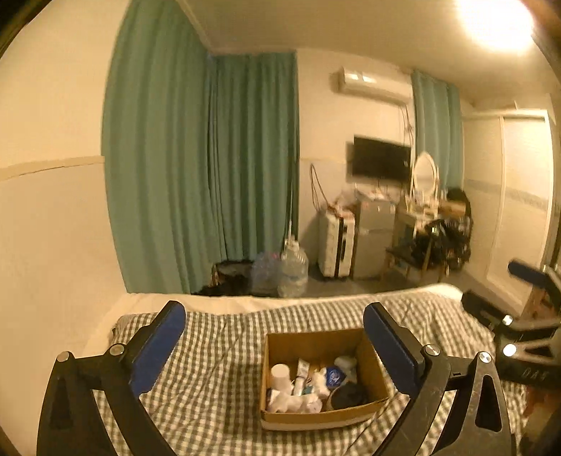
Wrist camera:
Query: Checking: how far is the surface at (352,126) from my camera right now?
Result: Approximately 2.16 m.
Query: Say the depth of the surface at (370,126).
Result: The surface at (370,126) sits about 2.16 m away.
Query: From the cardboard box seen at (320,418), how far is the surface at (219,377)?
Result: Straight line: 0.25 m.
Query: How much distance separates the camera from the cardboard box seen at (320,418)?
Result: About 0.25 m.
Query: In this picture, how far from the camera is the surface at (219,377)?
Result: It's roughly 0.39 m from the lens.
